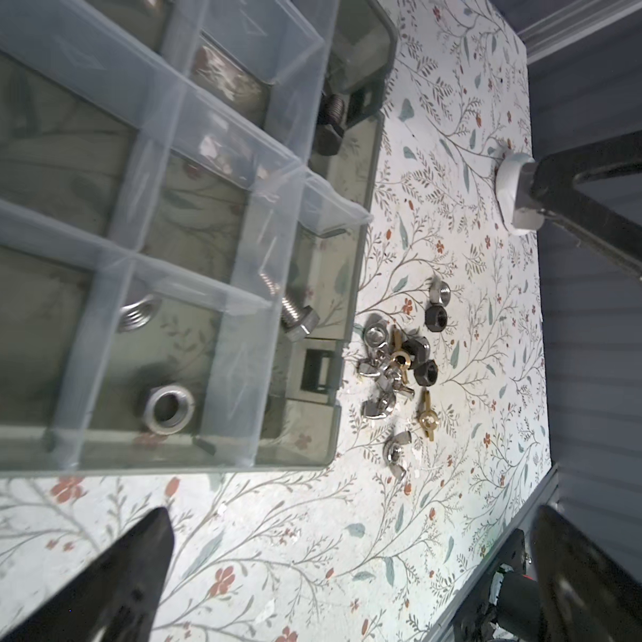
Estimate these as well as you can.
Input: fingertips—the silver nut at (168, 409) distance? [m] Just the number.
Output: 0.137
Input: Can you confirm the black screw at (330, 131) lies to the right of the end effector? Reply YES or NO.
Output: NO
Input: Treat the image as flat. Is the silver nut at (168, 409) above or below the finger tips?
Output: above
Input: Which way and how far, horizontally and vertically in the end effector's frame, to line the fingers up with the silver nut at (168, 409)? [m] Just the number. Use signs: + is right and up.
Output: [-0.095, -0.037]
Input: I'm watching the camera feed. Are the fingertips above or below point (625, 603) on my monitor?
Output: above
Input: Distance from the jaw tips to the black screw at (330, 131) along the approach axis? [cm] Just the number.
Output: 22.1
